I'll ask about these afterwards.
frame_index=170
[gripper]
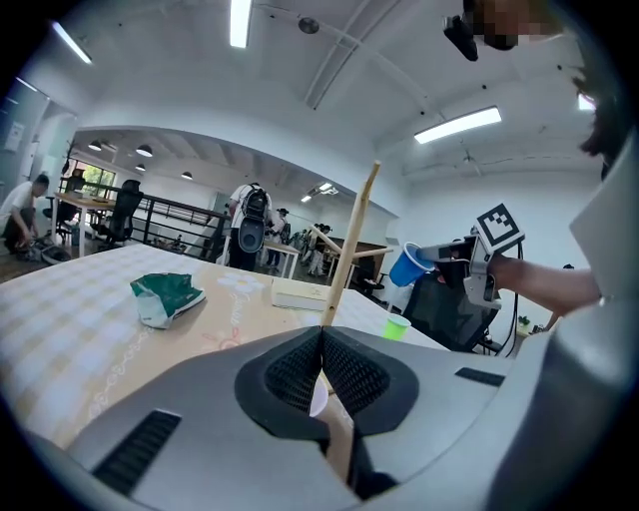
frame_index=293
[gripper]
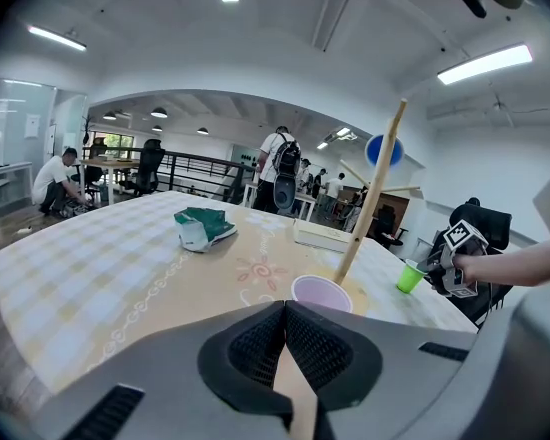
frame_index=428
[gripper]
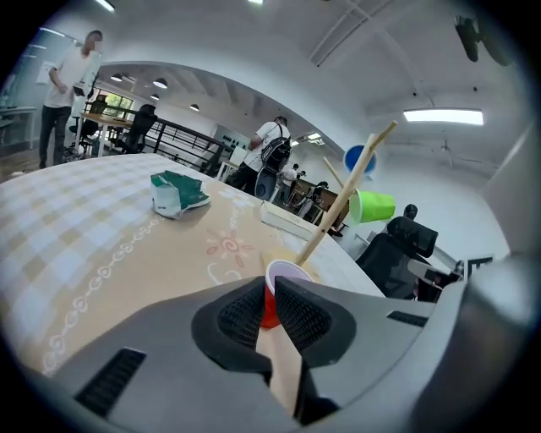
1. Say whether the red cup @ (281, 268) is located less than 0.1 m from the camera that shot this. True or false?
False.
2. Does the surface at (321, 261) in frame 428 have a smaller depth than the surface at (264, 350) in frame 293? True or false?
False.
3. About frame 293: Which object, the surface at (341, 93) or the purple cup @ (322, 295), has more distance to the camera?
The surface at (341, 93).
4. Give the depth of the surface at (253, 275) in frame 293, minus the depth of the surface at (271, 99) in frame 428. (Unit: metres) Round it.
-1.7 m.
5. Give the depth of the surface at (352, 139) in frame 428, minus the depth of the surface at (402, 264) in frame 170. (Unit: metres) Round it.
2.2 m.
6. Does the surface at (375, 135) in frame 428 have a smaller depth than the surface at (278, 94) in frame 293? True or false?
True.
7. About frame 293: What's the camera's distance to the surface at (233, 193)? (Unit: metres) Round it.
2.8 m.
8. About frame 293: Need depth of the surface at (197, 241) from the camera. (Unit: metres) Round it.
0.3 m.
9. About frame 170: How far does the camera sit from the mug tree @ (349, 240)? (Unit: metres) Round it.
0.2 m.
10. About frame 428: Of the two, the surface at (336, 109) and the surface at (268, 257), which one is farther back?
The surface at (336, 109).
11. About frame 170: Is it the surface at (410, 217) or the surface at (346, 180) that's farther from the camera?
The surface at (410, 217).
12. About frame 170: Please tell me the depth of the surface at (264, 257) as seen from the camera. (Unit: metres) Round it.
3.8 m.
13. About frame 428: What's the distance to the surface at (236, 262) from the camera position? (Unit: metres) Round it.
0.2 m.
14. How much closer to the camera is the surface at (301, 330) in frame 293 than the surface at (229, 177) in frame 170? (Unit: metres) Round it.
3.7 m.
